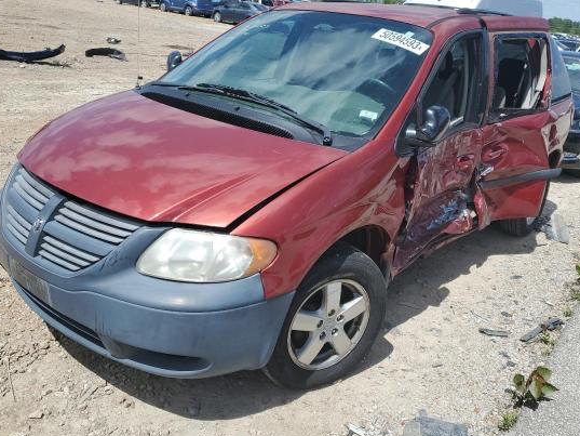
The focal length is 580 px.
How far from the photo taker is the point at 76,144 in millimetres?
2968

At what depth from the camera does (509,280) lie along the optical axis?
4828 millimetres

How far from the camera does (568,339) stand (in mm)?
3918

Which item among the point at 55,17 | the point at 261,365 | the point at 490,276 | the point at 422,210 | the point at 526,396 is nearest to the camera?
the point at 261,365

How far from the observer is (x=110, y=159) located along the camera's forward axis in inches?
110

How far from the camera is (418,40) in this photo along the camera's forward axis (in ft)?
11.7

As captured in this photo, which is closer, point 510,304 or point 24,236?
point 24,236

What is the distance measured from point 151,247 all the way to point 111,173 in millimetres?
470

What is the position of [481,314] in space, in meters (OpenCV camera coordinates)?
(1.39, 0.70, 4.20)

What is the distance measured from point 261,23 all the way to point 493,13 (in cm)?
192

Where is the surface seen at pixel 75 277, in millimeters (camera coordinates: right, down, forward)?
(-925, 255, 2524)

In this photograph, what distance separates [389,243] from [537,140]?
2.33 metres

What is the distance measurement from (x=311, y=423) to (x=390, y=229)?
1.13 meters

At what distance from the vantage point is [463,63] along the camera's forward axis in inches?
154

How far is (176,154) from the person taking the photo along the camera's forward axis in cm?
280

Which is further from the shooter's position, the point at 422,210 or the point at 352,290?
the point at 422,210

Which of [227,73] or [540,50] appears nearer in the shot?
[227,73]

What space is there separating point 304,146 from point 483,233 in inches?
137

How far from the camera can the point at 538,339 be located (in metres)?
3.93

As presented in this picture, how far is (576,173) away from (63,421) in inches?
319

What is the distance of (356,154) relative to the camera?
117 inches

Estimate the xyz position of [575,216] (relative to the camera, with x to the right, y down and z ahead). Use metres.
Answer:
(3.34, -0.01, 6.73)

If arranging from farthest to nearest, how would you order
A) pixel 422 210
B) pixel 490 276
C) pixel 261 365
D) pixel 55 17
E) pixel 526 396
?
pixel 55 17 → pixel 490 276 → pixel 422 210 → pixel 526 396 → pixel 261 365
